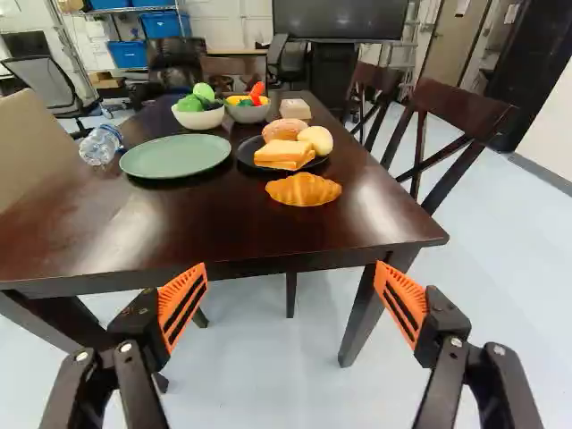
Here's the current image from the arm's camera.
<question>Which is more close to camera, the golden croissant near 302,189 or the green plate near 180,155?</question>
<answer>golden croissant</answer>
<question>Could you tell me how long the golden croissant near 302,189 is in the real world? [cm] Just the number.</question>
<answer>14.5</answer>
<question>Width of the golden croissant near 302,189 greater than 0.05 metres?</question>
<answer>Yes</answer>
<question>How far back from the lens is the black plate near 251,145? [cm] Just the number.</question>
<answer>59.9</answer>
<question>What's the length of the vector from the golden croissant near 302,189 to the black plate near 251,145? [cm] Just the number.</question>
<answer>30.0</answer>
